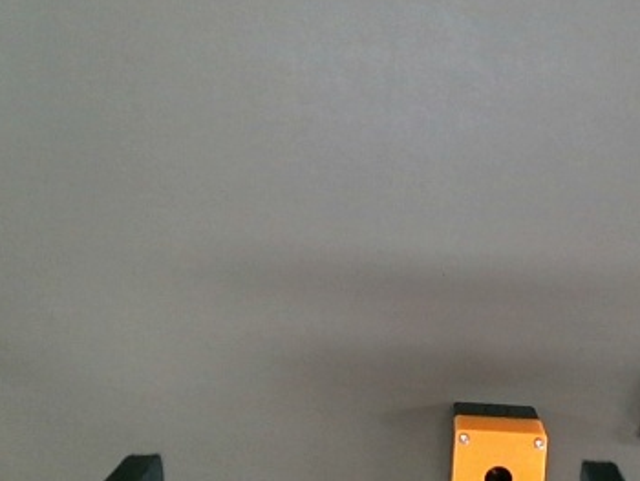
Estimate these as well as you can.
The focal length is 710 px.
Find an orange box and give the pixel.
(x=500, y=469)
